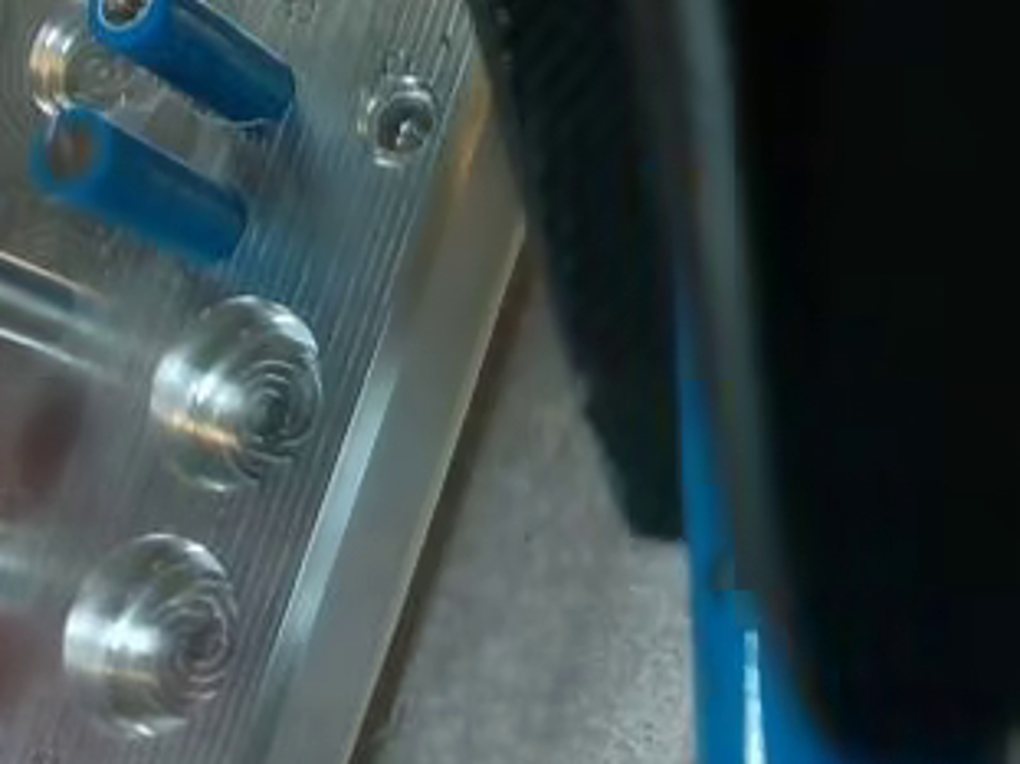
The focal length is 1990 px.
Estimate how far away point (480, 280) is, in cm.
43.1
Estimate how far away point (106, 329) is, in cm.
43.1
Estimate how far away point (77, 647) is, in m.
0.415
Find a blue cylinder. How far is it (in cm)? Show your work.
Position in the image: (149, 18)
Endpoints: (168, 80), (217, 14)
Size in pixels = √((217 − 168)² + (80 − 14)²) = 82 px
Real size ≈ 1.6 cm
Depth = focal length × real size / size in pixels = 1990 × 1.6 / 82 = 38.8 cm
